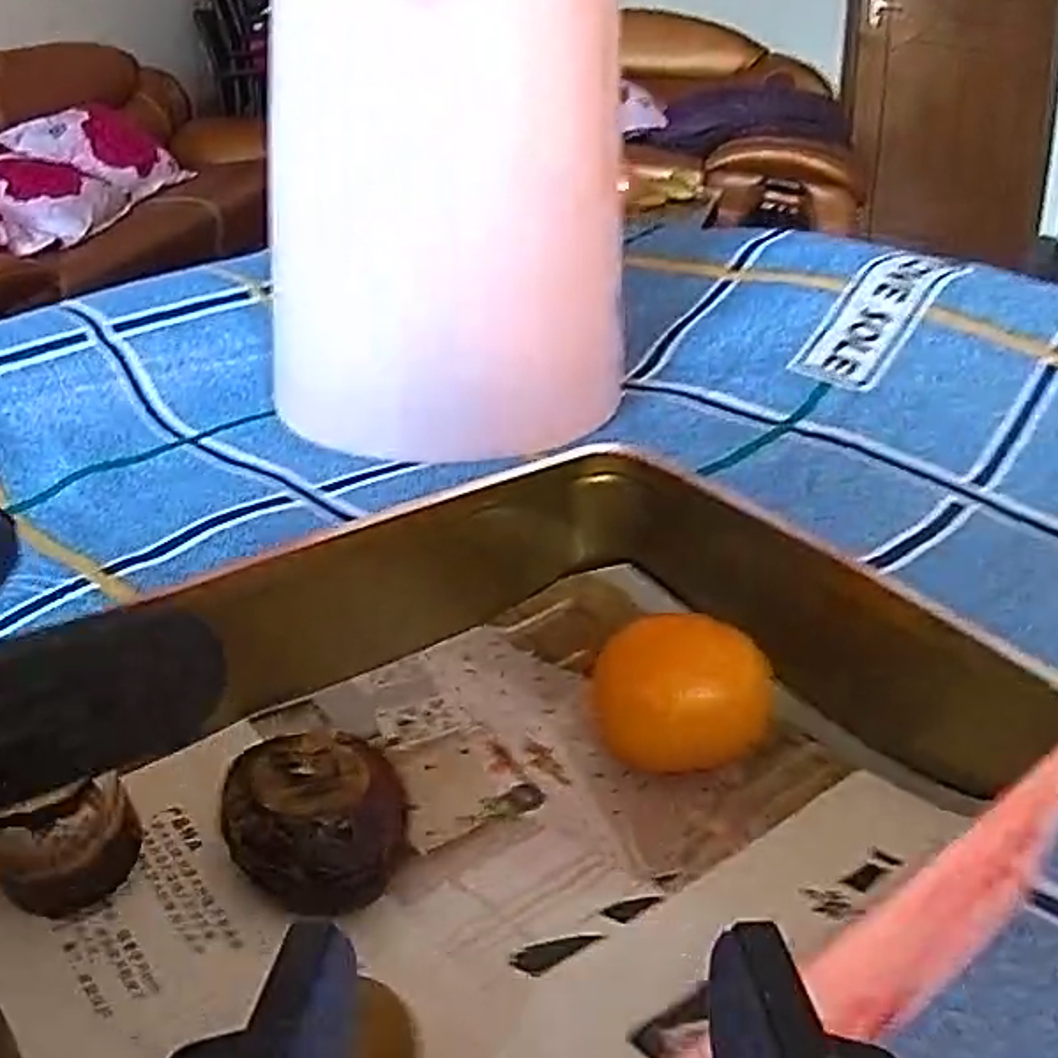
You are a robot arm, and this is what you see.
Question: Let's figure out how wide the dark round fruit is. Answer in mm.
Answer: Roughly 37 mm

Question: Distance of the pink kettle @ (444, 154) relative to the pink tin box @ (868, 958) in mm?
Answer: Roughly 282 mm

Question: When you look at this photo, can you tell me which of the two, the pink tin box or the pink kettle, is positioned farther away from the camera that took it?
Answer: The pink kettle

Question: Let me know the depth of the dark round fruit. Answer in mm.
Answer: Roughly 202 mm

